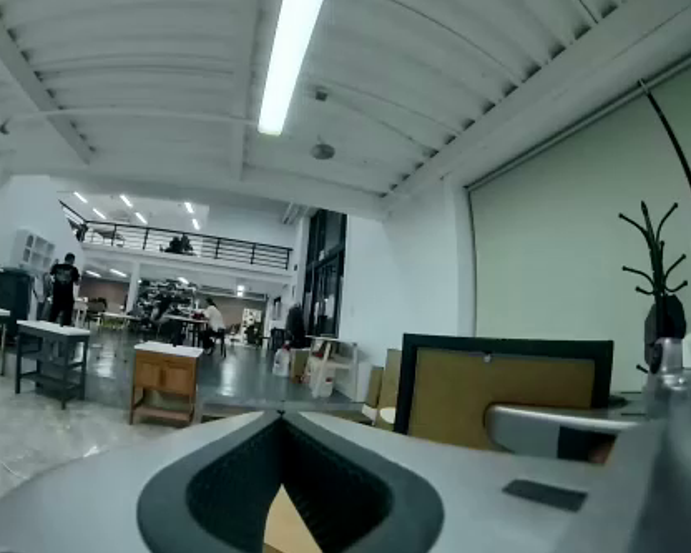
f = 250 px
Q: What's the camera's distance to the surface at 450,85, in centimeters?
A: 162.0
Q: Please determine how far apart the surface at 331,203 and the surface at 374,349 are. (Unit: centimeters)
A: 188.7
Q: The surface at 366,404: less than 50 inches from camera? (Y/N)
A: N
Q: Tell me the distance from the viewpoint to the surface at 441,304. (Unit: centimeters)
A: 229.3
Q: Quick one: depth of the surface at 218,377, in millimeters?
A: 2941
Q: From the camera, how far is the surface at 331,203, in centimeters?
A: 302.3
